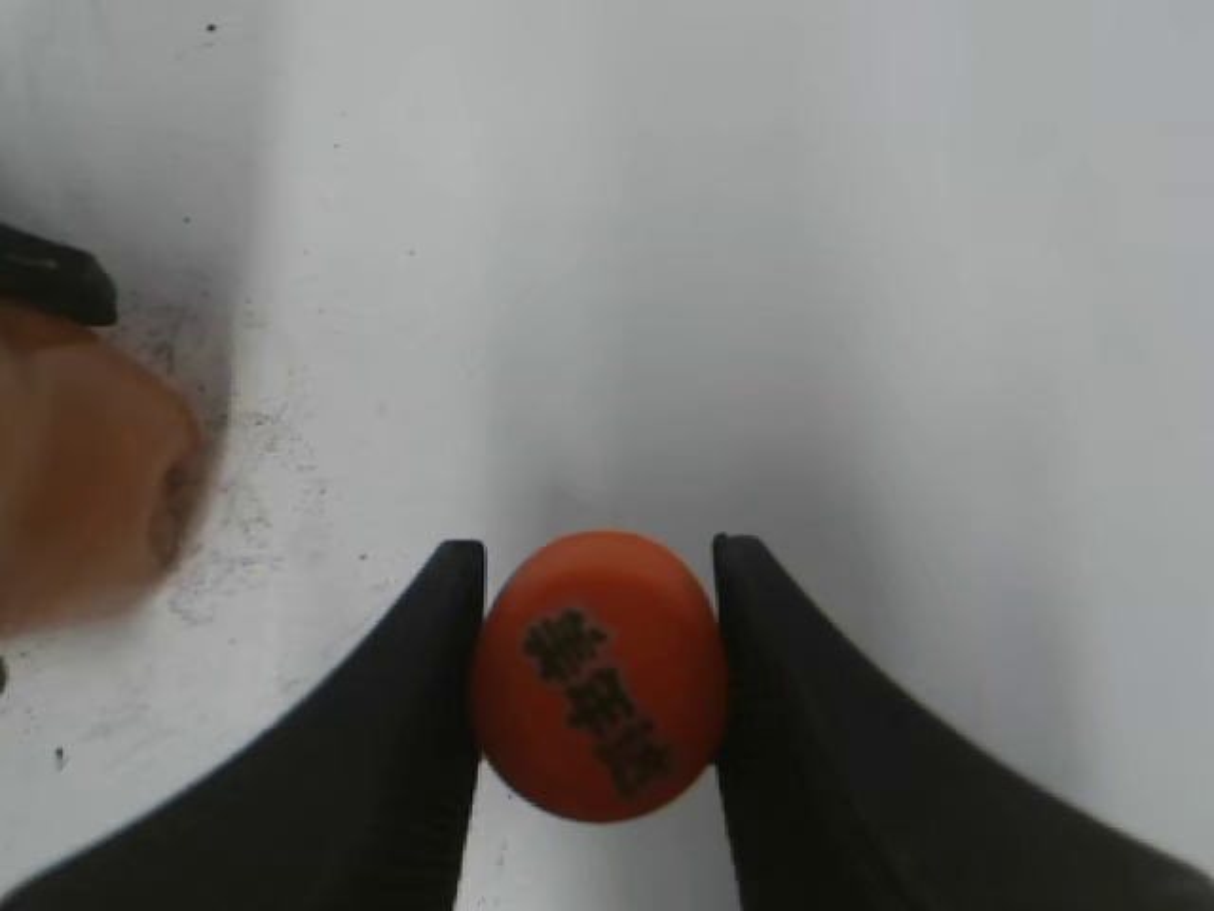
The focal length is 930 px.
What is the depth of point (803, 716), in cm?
7.9
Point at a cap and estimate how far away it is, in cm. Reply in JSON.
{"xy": [602, 672], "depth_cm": 9.8}
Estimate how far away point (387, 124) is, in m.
0.195
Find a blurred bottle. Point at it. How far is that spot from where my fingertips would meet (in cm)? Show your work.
Where the fingertips would meet: pixel (602, 616), depth ≈ 12.1 cm
Blurred bottle: pixel (76, 477), depth ≈ 14.4 cm
Ahead = object depth − fingertip depth = 14.4 − 12.1 = 2.3 cm
Right of the fingertips ≈ -8.1 cm
Down from the fingertips ≈ -1.7 cm
Total distance = √(ahead² + right² + down²) = √(2.3² + (-8.1)² + (-1.7)²) = 8.6 cm
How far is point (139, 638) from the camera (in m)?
0.175
